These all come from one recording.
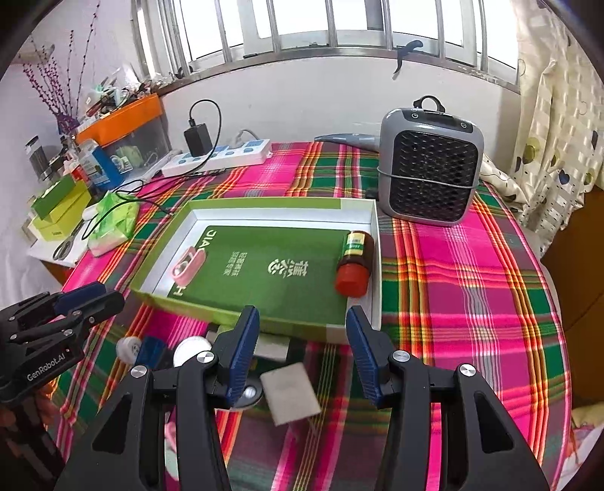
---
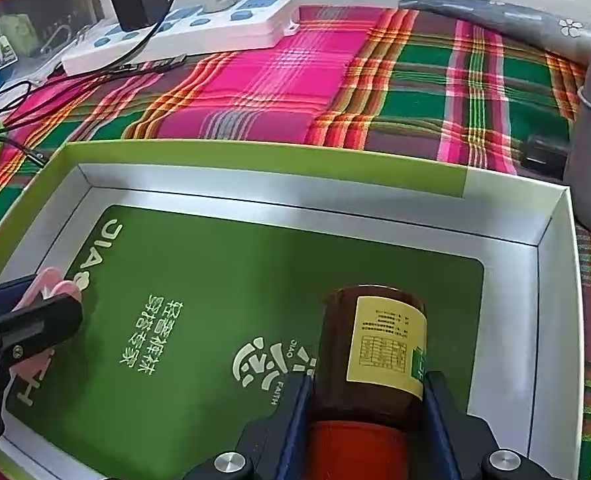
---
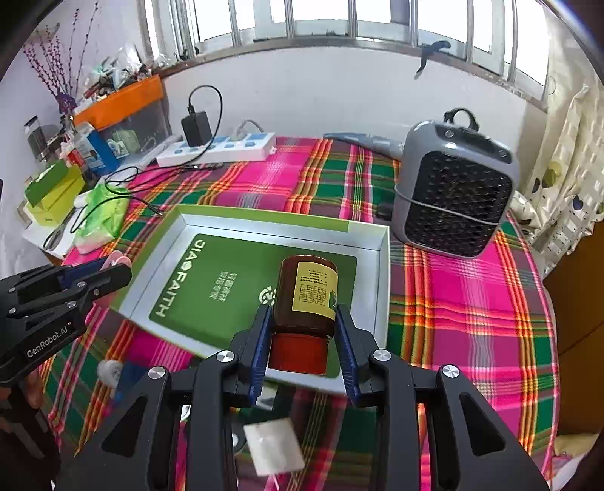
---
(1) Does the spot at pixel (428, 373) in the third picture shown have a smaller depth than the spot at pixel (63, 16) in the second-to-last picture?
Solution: Yes.
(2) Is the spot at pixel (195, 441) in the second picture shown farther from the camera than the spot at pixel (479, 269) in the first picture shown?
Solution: No.
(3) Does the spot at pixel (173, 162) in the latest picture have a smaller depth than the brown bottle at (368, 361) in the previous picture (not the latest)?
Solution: No.
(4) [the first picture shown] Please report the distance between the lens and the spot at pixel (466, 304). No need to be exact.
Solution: 7 inches.
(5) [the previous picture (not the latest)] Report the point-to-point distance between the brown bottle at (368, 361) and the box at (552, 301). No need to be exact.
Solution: 3 inches.
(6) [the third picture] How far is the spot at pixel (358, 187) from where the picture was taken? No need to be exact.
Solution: 12 inches.
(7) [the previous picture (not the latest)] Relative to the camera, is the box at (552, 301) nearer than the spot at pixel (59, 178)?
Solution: Yes.
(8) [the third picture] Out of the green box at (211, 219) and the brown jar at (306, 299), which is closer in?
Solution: The brown jar.
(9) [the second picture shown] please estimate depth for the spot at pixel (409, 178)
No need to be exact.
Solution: 6 inches.
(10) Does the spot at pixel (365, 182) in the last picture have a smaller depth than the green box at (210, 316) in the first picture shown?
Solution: No.
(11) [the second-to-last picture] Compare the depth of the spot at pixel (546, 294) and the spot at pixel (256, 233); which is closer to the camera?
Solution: The spot at pixel (546, 294).
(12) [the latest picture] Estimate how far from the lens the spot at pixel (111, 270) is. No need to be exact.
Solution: 5 inches.
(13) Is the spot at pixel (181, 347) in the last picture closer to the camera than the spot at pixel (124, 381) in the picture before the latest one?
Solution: No.
